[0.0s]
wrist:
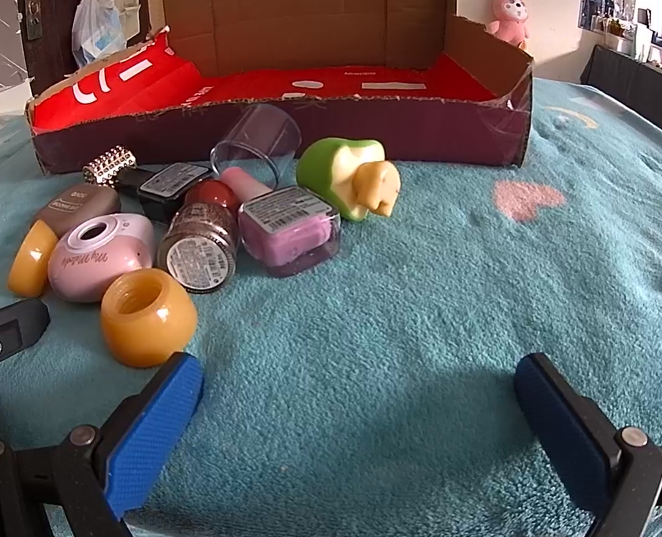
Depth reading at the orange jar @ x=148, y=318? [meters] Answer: Around 0.111 metres
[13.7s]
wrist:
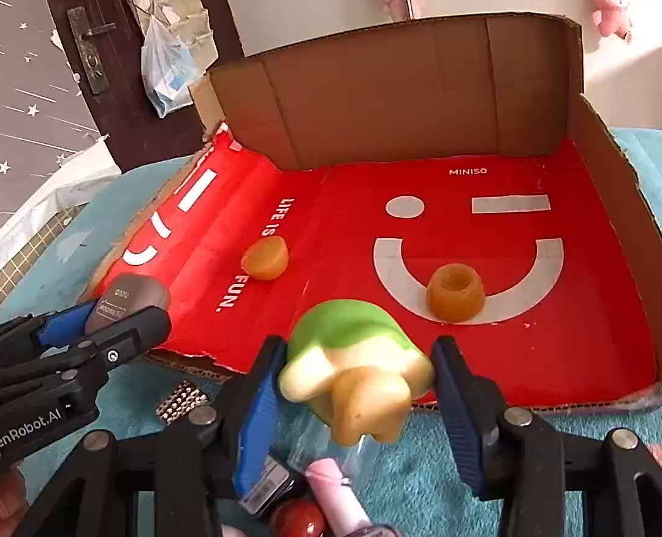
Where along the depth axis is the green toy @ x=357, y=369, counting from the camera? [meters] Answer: Around 0.095 metres
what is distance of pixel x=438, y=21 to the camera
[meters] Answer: Around 0.252 metres
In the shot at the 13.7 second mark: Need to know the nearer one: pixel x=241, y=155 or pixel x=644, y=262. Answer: Pixel x=644, y=262
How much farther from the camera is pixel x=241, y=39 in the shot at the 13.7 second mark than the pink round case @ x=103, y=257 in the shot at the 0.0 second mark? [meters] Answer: 1.192 metres
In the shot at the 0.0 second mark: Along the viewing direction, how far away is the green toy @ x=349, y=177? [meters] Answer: Around 0.155 metres
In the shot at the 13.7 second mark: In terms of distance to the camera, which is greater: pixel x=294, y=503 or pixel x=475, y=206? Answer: Pixel x=475, y=206
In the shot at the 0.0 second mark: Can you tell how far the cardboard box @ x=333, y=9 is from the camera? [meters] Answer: Around 0.360 metres
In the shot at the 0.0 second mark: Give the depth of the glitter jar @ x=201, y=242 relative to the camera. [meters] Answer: Around 0.131 metres
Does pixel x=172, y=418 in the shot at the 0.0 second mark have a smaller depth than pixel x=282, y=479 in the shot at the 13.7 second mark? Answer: Yes
